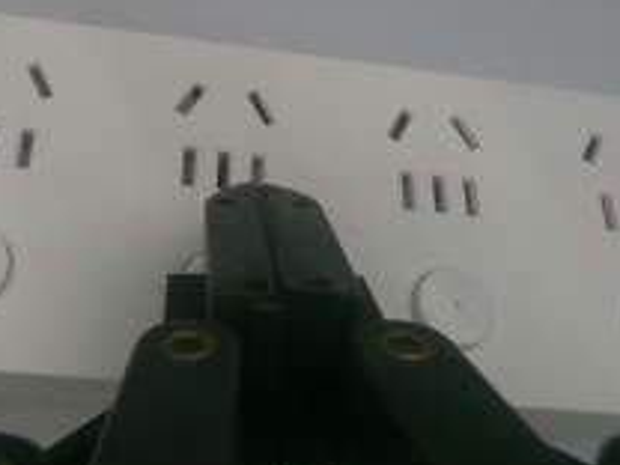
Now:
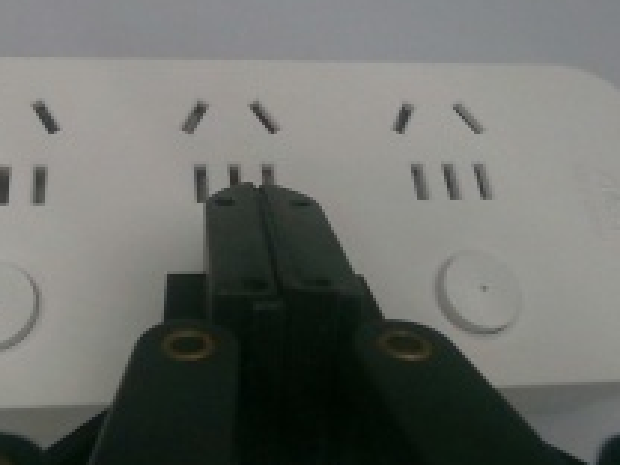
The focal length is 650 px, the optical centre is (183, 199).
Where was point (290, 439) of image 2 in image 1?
on the gripper
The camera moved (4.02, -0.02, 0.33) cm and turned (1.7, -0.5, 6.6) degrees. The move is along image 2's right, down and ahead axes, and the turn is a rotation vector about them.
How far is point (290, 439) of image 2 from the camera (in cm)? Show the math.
Same point in image 1: it moves with the camera, so can't triangulate
Depth ≈ 7.4 cm
